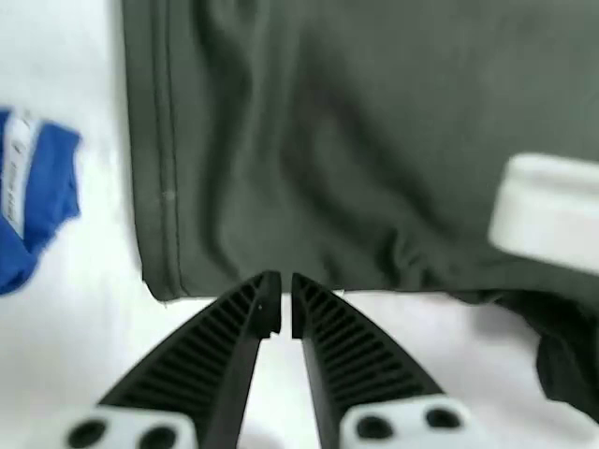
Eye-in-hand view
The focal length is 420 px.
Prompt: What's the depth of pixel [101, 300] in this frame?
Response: It's roughly 22.2 cm from the lens.

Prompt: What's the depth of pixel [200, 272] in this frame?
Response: It's roughly 19.8 cm from the lens.

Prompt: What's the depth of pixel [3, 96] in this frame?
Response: It's roughly 19.4 cm from the lens.

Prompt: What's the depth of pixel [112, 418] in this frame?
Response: It's roughly 7.2 cm from the lens.

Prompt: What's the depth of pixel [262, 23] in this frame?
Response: It's roughly 18.8 cm from the lens.

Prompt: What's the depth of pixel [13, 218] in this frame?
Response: It's roughly 19.4 cm from the lens.

